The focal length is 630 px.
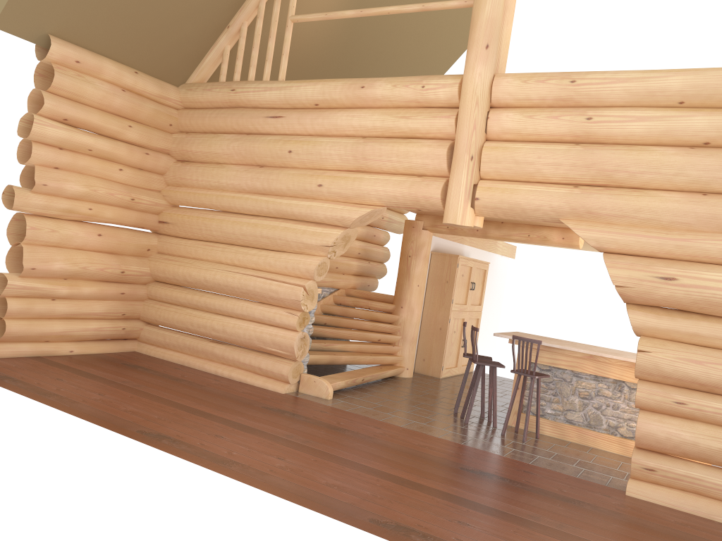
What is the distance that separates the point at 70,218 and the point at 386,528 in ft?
22.2

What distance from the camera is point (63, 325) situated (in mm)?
9077

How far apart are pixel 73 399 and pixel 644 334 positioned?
6243 mm

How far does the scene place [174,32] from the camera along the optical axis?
9450 millimetres

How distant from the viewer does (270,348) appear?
351 inches

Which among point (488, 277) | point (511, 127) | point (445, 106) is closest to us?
point (511, 127)

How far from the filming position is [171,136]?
404 inches

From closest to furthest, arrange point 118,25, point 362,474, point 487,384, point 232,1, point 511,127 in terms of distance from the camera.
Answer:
point 362,474, point 511,127, point 118,25, point 232,1, point 487,384

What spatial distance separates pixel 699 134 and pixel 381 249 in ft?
24.1

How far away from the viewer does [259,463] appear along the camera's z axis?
5744 millimetres

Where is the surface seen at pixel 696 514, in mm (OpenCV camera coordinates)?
(3269, 2377, 6085)

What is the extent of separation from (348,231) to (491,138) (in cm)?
232

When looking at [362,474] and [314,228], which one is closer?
[362,474]

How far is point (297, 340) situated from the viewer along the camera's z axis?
28.6 ft

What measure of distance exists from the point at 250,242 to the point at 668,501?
630cm

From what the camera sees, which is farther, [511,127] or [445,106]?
[445,106]

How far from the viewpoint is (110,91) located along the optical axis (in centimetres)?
912

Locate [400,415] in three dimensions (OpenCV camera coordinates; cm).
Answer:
(53, 196, 848)

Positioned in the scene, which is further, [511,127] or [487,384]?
[487,384]

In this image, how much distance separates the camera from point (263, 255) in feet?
30.4

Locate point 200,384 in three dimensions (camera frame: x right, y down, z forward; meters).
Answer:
(-2.20, 1.56, 8.57)

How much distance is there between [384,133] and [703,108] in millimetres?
3753

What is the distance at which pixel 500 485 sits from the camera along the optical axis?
20.1ft
